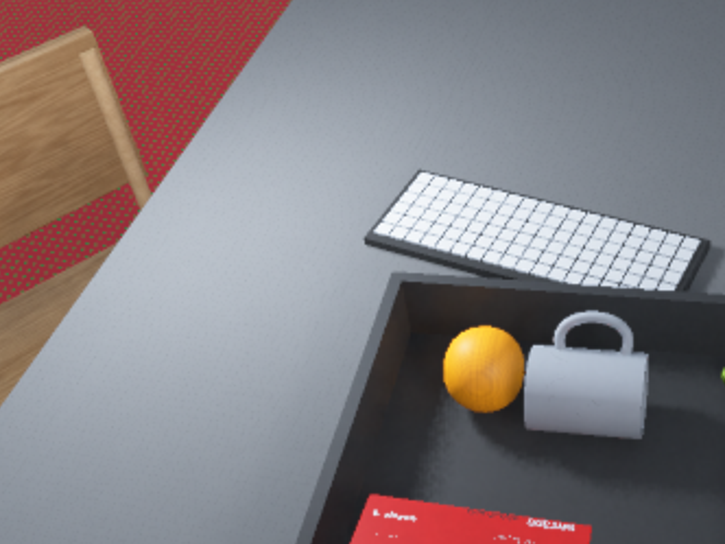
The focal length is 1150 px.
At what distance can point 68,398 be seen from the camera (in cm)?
120.7

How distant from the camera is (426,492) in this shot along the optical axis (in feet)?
3.40

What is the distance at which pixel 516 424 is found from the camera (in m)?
1.08

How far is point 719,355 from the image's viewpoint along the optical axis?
1098 millimetres
